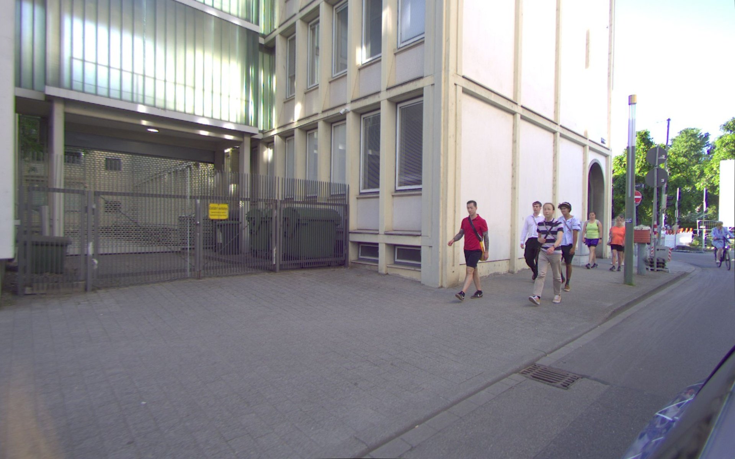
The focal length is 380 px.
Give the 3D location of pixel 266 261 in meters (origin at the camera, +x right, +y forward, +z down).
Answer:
(-2.11, 8.31, 0.77)

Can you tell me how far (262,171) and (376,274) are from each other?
7.01m

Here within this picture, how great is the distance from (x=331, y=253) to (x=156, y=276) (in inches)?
156

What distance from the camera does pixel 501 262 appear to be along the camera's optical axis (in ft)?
31.7

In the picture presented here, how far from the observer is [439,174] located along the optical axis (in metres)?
7.87

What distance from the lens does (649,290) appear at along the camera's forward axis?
828cm

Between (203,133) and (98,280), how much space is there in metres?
6.26

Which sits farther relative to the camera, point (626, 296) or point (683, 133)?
point (683, 133)

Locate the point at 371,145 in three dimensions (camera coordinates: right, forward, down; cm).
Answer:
(27, 1217, -246)

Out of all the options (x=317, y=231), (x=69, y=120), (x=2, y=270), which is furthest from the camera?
(x=69, y=120)

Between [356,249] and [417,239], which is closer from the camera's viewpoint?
[417,239]

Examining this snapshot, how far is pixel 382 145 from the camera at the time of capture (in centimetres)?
910

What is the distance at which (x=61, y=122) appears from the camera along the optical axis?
37.6 feet

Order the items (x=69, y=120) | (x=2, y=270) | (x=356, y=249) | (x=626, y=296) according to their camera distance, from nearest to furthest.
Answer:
(x=2, y=270) → (x=626, y=296) → (x=356, y=249) → (x=69, y=120)

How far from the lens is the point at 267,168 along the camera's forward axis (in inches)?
550

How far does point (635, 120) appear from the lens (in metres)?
9.19

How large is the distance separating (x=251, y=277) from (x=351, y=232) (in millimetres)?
3058

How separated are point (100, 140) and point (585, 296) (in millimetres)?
14348

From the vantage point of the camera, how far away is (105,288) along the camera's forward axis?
249 inches

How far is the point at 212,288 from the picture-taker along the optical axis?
21.7 feet

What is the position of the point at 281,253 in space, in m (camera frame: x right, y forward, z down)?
(-1.83, 8.62, 0.62)

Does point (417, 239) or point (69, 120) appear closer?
point (417, 239)

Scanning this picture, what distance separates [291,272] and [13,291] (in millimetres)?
4657
